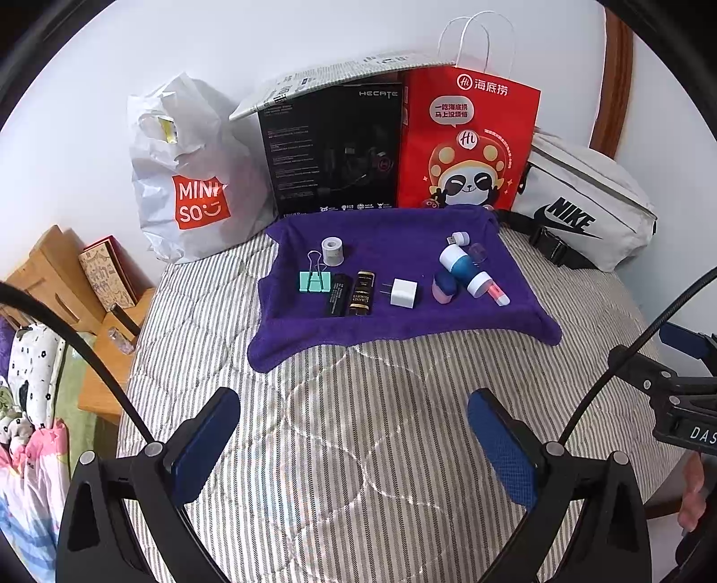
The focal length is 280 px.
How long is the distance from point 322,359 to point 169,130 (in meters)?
0.335

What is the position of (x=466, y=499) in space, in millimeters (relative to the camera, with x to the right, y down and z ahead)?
(109, 182, 204)

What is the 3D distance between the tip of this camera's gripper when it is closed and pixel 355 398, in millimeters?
159

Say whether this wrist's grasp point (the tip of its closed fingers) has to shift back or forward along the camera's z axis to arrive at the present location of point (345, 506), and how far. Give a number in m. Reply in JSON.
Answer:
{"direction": "forward", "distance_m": 0.079}

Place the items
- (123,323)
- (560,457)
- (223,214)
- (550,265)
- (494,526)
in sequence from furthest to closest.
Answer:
(123,323) > (550,265) > (223,214) > (494,526) > (560,457)

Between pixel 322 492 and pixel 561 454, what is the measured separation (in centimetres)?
22.4

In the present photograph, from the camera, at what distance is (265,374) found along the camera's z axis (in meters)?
0.298

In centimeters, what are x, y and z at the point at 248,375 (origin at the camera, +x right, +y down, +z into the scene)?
(-12.3, 7.5, 29.8)

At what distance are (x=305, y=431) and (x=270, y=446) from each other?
0.040m

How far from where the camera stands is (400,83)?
285 mm

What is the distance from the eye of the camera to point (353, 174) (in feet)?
1.324

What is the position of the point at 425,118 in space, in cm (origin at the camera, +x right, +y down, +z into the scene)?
(10.5, -28.1, 31.9)

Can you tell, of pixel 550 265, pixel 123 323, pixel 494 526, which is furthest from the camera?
pixel 123 323

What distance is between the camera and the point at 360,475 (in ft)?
0.752

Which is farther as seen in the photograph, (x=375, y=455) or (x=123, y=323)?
(x=123, y=323)

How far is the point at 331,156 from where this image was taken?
0.375 m

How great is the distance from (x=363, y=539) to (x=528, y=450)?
212 millimetres

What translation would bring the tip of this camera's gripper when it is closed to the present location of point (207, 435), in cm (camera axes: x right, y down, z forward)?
(-5.0, 0.8, -5.3)

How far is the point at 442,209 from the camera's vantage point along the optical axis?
0.417m

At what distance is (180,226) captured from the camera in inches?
13.62

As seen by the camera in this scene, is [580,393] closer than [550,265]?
Yes

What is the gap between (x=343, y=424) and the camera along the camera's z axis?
0.861 feet

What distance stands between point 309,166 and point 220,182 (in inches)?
5.71

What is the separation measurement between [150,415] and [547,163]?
2.388 feet

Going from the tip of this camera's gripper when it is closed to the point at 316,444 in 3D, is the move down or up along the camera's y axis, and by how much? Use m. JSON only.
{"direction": "down", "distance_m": 0.098}

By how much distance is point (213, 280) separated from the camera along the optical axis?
1.293 ft

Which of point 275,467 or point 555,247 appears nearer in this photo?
point 275,467
